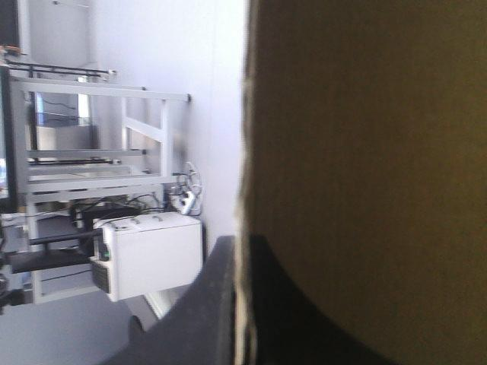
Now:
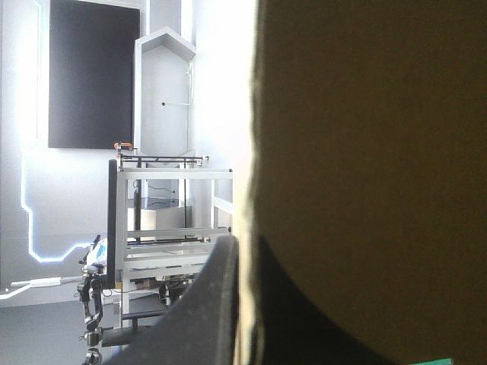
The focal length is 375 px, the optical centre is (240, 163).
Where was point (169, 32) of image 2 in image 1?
out of view
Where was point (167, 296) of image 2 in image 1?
[79, 219]
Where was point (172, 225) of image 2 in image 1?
[75, 145]
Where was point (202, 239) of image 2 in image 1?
[111, 161]
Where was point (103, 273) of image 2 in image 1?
[2, 196]
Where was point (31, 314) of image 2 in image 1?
out of view
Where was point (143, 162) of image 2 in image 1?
[35, 71]
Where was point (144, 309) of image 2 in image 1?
[53, 231]
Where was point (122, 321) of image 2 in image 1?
[31, 245]
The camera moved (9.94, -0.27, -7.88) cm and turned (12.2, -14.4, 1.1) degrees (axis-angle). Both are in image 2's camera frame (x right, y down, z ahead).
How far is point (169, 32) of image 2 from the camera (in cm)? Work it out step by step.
Same point in image 1: out of view, so can't triangulate
Depth: about 434.3 cm
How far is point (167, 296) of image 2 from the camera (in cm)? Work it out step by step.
Same point in image 1: (79, 219)
Lens distortion: small
Corrected for the turn = (79, 219) rotated by (-12.2, 14.4, -1.1) degrees = (178, 300)
Parallax in x = 178 - 167 = 11 px
Pixels from centre = 178 - 240 = -62 px
Depth = (focal length * move right - pixels from centre * move ahead) / parallax = (375 * 9.94 - (-62) * (-7.88)) / 11 = (3727.5 - 488.56) / 11 = 3238.94 / 11 = 294.4 cm
